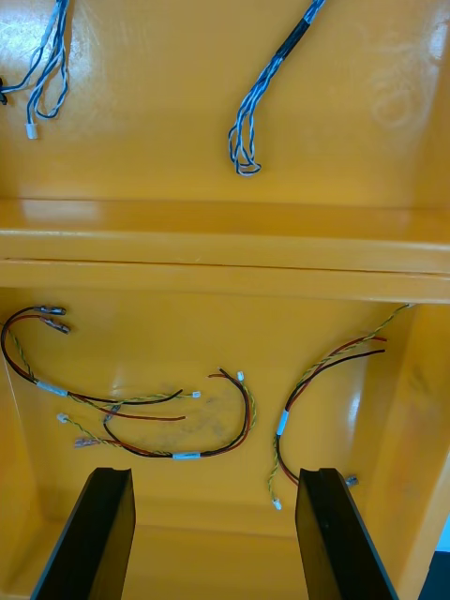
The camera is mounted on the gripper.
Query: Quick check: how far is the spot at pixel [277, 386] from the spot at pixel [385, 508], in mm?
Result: Around 131mm.
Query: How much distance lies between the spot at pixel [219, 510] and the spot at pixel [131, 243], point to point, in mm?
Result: About 273mm apart.
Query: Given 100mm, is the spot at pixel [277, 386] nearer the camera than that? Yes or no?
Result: no
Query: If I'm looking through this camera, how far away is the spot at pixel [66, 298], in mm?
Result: It's about 259mm away.
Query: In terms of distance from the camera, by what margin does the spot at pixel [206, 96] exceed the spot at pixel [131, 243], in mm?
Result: by 28mm
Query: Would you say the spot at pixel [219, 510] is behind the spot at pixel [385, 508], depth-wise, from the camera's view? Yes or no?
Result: yes
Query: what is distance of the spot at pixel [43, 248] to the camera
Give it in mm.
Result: Around 180mm.
